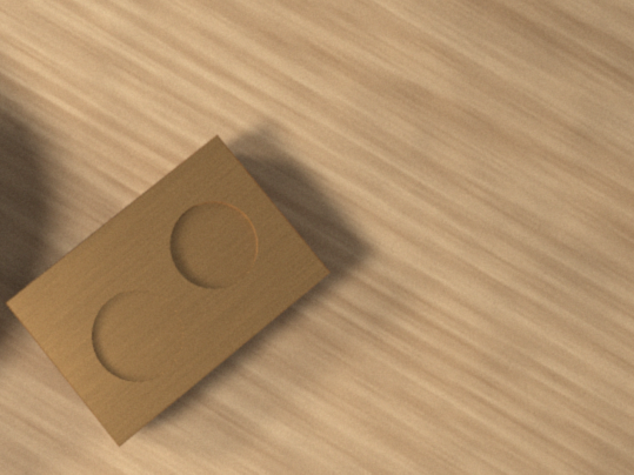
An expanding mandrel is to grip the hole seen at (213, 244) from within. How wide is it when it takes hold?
Around 3.4 centimeters
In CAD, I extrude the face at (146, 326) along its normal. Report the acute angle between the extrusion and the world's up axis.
Around 0°
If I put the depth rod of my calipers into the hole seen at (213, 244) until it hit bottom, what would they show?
Around 0.5 centimeters
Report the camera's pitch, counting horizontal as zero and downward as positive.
Around 80°
